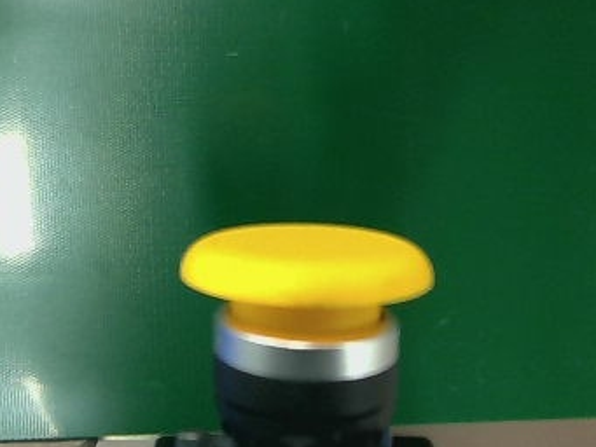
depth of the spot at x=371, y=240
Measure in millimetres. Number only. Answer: 160
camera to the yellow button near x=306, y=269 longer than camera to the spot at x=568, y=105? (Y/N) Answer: N.
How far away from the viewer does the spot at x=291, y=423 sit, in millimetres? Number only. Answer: 131
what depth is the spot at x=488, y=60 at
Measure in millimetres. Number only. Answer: 260
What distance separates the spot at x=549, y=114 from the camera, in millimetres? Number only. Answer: 265
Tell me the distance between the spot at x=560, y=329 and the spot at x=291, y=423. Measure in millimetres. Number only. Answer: 172
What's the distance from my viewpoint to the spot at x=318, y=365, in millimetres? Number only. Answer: 130
